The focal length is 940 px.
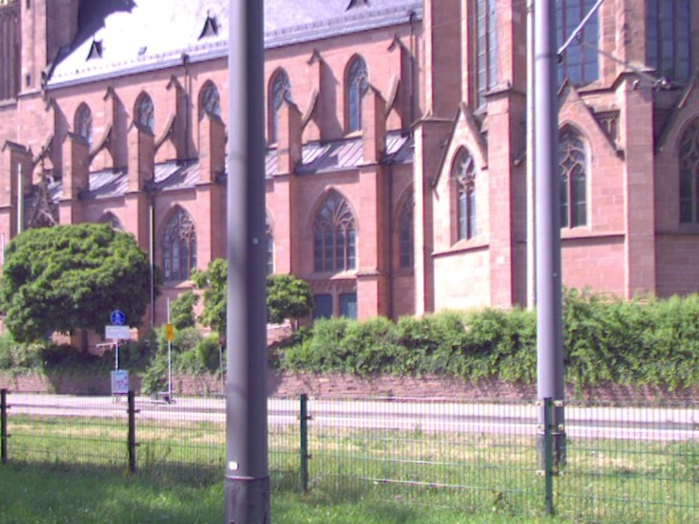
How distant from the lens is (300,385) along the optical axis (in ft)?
119

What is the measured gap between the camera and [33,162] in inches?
2466

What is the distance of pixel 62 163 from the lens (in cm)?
6465

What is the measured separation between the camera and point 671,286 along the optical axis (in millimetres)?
36610

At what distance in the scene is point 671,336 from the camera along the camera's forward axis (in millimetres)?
29150

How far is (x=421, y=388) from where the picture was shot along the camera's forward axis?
110 ft

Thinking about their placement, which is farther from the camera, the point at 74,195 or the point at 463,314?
the point at 74,195

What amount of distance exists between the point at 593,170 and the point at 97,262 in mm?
21298

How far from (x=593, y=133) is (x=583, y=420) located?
14270mm

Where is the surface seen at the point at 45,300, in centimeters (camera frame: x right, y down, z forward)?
(-1359, 161, 4079)

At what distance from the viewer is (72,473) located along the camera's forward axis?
11.9m

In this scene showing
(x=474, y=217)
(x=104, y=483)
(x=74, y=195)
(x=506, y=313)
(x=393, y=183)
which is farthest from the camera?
(x=74, y=195)

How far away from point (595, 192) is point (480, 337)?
8493 millimetres

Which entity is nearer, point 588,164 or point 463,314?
point 463,314

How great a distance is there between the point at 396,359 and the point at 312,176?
21.1 metres

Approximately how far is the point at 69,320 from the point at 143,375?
4280 millimetres

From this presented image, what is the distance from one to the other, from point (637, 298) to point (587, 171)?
797 cm

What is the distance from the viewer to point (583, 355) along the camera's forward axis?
30.4m

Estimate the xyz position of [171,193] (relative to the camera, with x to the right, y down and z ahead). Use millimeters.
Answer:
(-10773, -4033, 56193)

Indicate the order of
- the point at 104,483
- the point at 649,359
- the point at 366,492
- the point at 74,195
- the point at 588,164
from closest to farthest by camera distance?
the point at 366,492 < the point at 104,483 < the point at 649,359 < the point at 588,164 < the point at 74,195

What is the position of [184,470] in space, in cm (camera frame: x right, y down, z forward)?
(-222, 273, 1236)

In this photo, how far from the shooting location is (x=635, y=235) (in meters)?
36.2
